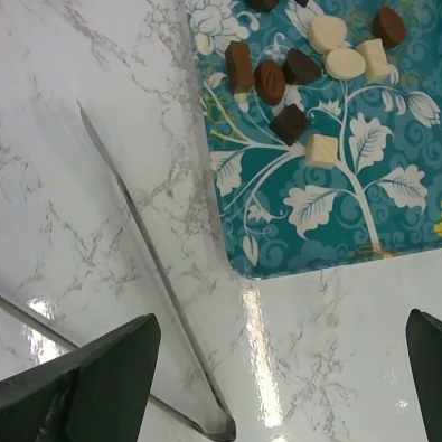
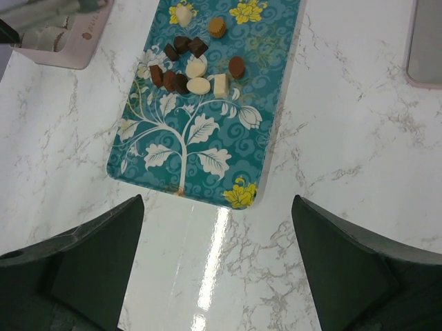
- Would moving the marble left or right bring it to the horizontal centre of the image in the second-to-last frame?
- left
